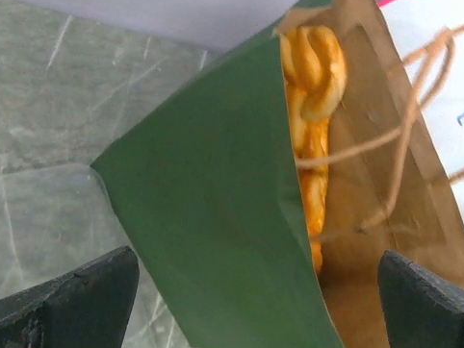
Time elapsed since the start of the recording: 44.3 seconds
Tell me how far into the scene the bag at pixel (221, 232) sits, measured from the camera. [meters]
=> 0.253m
is the bag at pixel (221, 232) left of the jaws
True or false?
=> true
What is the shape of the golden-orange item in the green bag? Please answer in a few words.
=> Long and twisted, like a braid
To grab the braided loaf at pixel (310, 68), do I steer left or right?
=> right
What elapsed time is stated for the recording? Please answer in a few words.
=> 44.3 seconds
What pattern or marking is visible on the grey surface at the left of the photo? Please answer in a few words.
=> Mottled grey with pale streaks
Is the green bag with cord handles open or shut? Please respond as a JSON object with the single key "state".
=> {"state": "open"}
